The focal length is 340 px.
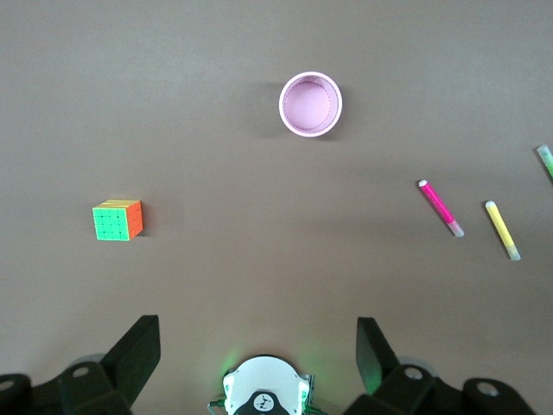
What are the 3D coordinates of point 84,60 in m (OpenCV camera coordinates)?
(-0.331, -0.256, 0.564)

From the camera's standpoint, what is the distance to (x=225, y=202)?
2.054 feet

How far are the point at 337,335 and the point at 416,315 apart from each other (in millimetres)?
167

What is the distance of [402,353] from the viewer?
0.705m

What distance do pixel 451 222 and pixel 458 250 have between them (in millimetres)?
64

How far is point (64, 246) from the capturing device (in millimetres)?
664

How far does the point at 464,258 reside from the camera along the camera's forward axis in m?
0.640

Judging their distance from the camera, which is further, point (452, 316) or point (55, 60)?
point (452, 316)

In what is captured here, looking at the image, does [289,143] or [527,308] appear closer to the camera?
[289,143]

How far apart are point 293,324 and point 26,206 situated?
0.576m

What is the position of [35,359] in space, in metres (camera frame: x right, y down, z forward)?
(-0.545, 0.332, 0.745)

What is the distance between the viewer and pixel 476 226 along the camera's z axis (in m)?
0.620

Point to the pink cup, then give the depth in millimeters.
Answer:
(309, 105), 568 millimeters

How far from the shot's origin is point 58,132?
600mm

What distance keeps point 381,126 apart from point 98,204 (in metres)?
0.542

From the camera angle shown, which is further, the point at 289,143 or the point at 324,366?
the point at 324,366

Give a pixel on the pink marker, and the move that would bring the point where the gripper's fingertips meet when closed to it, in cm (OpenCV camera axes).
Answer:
(441, 207), offset (30.3, -6.8, 43.8)

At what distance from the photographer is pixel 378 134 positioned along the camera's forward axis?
58.1 cm

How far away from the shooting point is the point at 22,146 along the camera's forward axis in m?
0.609
